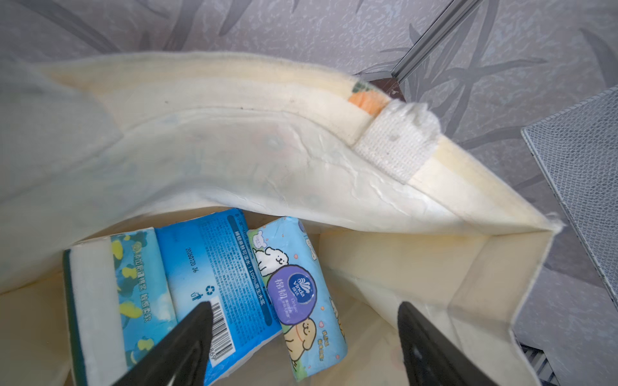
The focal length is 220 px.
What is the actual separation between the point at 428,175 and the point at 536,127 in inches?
15.86

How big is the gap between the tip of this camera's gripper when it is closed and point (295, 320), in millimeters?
124

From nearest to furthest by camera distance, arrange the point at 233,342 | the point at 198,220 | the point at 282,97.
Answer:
1. the point at 282,97
2. the point at 233,342
3. the point at 198,220

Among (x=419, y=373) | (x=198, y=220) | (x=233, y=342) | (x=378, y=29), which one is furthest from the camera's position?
(x=378, y=29)

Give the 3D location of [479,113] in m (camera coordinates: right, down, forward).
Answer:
(0.386, -0.165, 0.486)

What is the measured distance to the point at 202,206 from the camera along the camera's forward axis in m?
0.224

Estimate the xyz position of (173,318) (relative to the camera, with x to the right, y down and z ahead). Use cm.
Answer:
(-10.6, 9.4, 17.1)

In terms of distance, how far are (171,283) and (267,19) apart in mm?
353

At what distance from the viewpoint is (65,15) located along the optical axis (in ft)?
0.759

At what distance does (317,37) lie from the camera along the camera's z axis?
399 mm

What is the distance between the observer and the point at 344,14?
379 millimetres

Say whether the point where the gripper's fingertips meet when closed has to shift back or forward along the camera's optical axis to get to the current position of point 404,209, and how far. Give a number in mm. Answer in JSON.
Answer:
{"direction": "forward", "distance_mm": 45}

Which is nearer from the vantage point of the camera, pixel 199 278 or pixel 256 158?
pixel 256 158

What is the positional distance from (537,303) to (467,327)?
0.593 m

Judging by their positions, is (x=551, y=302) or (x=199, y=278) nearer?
(x=199, y=278)

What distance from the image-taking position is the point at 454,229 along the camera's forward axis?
0.140m

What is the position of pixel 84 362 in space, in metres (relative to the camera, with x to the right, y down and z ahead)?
(-0.142, 0.101, 0.137)

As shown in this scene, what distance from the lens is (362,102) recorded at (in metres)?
0.109

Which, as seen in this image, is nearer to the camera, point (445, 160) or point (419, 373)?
point (419, 373)

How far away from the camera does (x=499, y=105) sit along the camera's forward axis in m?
0.452

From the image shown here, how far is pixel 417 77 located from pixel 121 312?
708 millimetres

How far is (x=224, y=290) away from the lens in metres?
0.199

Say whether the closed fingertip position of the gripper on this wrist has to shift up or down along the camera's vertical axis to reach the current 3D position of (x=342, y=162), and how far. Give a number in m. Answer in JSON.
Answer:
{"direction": "up", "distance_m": 0.067}

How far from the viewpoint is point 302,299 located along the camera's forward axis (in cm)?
20.7

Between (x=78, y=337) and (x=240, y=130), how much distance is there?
16.6 cm

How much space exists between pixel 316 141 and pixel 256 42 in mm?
317

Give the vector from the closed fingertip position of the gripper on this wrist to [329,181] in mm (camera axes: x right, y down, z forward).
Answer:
(15, -57, 54)
